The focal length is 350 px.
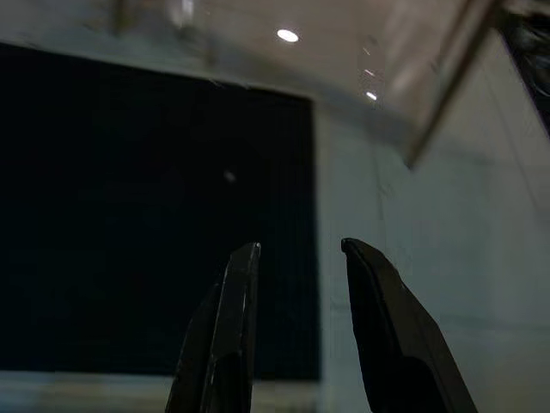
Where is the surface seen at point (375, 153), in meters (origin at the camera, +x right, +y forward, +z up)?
(0.303, 1.047, 0.144)

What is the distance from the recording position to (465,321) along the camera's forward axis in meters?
0.832

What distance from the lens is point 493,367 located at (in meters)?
0.798

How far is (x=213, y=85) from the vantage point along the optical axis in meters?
1.043

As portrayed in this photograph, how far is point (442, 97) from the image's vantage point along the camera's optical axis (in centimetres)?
88.1

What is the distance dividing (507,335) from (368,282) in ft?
3.192

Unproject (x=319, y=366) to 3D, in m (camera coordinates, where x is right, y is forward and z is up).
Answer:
(0.091, 0.718, -0.340)

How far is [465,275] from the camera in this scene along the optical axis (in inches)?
35.00

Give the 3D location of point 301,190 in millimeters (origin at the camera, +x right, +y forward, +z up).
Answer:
(69, 917, 29)

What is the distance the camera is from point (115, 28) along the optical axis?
1067 millimetres

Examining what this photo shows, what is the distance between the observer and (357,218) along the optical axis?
0.914 meters

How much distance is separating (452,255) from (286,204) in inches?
18.01

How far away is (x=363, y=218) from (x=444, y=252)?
0.229m

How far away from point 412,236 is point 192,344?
931mm

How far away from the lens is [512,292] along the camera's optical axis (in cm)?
89.1

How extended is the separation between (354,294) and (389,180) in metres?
0.965

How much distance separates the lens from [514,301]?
880 millimetres

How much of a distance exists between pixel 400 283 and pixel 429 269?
2.902 feet
